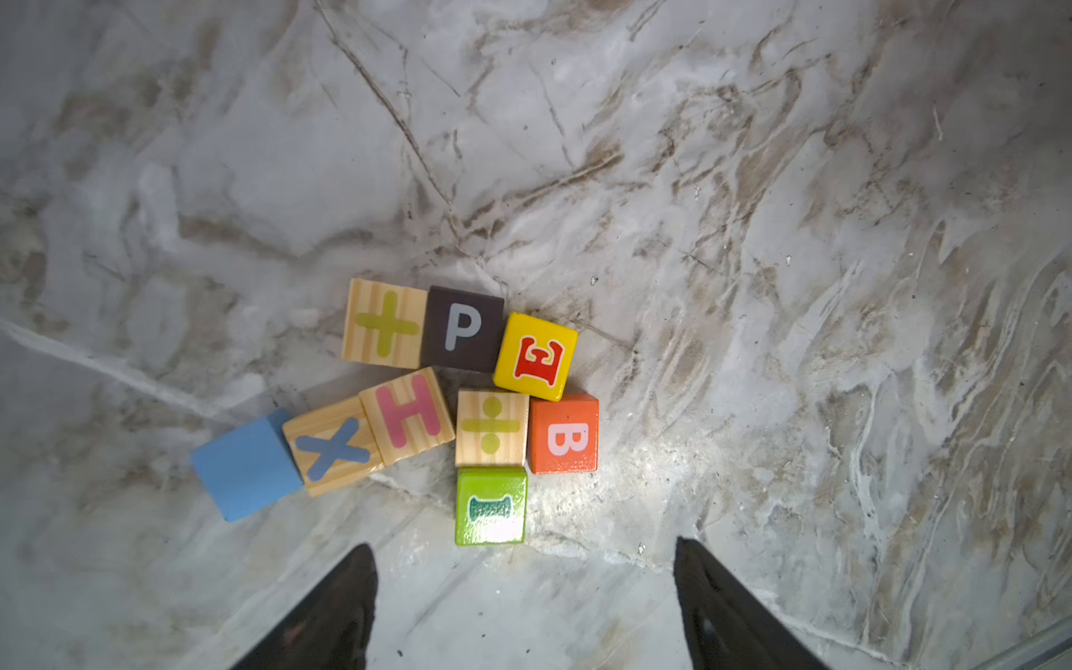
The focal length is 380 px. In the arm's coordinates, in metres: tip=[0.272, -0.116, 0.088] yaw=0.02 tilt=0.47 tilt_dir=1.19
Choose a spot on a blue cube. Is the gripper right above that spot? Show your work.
Blue cube: pixel (246, 467)
Where the gripper would land: (501, 474)
Error right in the image ~ -0.094 m
Error up in the image ~ 0.008 m
Image right, in the arm's axes = (cos(yaw), sin(yaw)) = (cos(0.02), sin(0.02)) = (1.000, 0.020)
Image up, in the arm's axes = (-sin(yaw), cos(yaw)) = (-0.020, 1.000)
Move = error right * image right + error up * image up = -0.094 * (1.000, 0.020) + 0.008 * (-0.020, 1.000) = (-0.094, 0.006) m
New position = tip + move = (0.272, -0.116) + (-0.094, 0.006) = (0.178, -0.110) m
Length of the move = sqrt((-0.094)**2 + 0.006**2) = 0.094 m
Lined up (within 0.02 m)? 0.094 >= 0.02, so no
